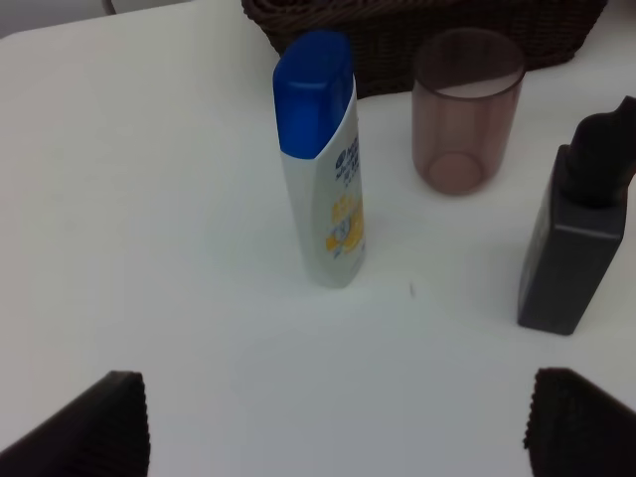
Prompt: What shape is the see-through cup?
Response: Cylindrical

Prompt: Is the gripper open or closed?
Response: Open

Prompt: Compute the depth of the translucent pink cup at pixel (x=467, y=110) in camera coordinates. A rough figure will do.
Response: About 376 millimeters

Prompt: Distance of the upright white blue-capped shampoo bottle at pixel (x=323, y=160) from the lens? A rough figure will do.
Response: About 320 millimeters

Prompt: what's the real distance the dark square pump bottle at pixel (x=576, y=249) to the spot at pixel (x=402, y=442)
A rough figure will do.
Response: About 150 millimeters

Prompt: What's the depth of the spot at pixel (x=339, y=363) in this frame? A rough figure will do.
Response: About 391 millimeters

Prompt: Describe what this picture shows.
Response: A white bottle with a blue cap, a translucent pinkish cup and a dark square bottle stand on a white surface in front of a dark woven basket, with two dark gripper fingers at the bottom corners.

